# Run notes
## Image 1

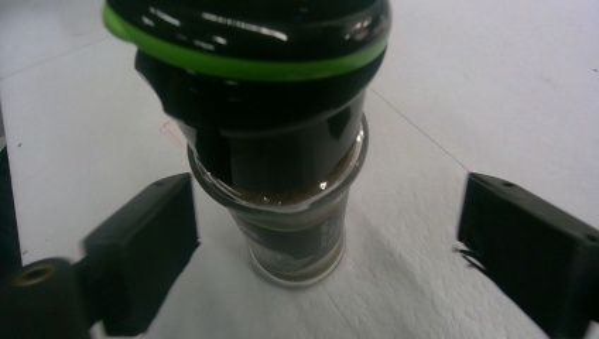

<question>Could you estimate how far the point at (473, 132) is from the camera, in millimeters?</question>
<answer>165 mm</answer>
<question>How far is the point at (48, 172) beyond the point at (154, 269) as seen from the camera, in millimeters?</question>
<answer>98 mm</answer>
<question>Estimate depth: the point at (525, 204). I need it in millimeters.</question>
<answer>71 mm</answer>
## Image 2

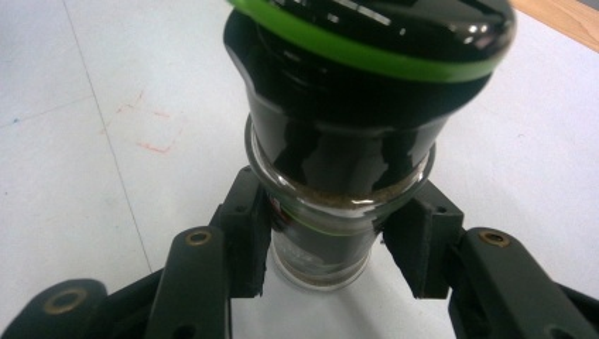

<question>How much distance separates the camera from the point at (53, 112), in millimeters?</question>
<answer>176 mm</answer>
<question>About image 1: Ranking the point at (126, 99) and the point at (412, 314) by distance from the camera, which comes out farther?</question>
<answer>the point at (126, 99)</answer>
